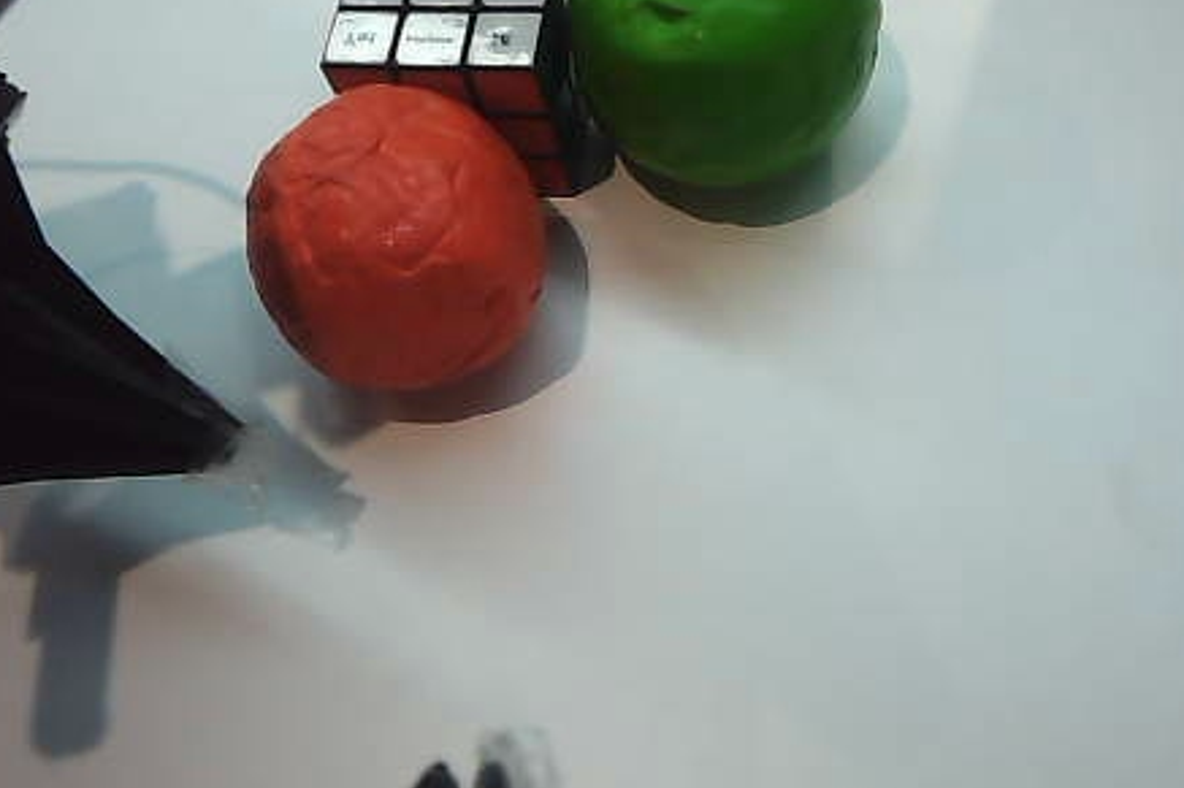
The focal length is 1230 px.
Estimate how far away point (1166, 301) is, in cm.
30.8
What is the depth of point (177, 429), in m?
0.272
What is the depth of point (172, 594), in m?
0.312
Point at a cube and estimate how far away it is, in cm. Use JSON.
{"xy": [453, 6], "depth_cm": 31.2}
